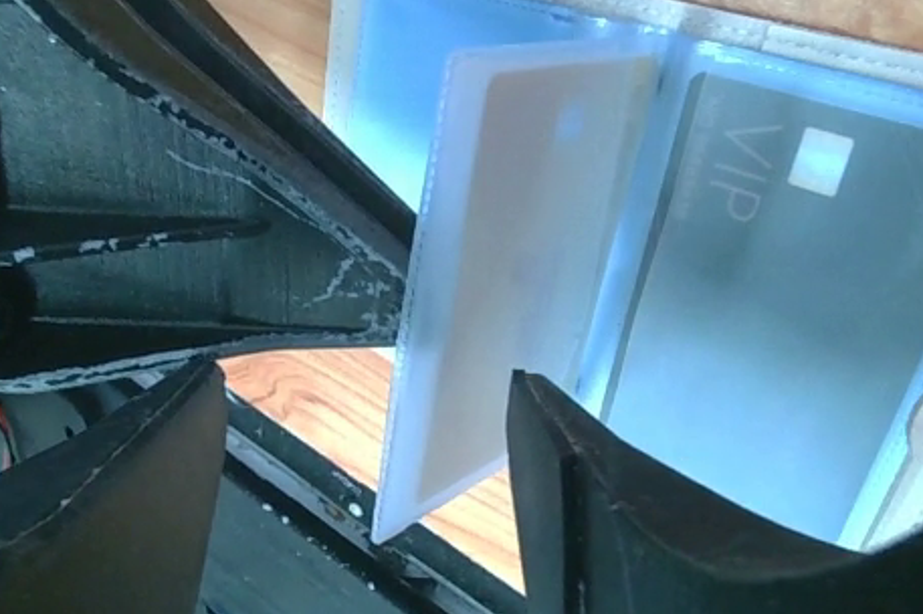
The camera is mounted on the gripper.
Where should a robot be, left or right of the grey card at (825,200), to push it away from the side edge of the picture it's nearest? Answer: right
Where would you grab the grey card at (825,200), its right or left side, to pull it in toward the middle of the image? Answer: left
